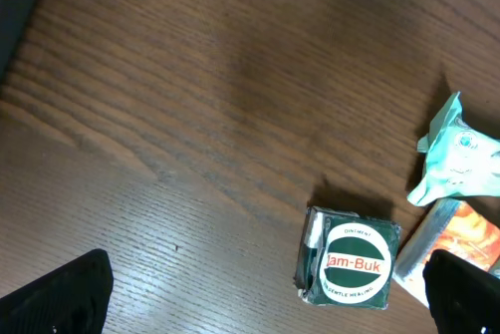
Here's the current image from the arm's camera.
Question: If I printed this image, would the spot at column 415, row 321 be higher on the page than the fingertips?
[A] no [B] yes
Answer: A

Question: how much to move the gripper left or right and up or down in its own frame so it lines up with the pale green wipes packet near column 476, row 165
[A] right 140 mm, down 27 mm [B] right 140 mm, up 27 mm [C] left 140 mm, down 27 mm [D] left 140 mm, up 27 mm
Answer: A

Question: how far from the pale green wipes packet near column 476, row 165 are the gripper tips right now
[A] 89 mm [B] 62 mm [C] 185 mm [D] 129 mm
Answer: C

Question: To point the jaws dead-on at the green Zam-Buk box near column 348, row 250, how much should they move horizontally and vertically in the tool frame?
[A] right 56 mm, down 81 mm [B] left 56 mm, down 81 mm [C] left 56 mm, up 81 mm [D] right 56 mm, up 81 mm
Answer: A

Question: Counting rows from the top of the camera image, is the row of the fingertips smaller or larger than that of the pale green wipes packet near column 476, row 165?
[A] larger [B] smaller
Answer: A

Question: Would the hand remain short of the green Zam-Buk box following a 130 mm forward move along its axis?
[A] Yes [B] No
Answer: B

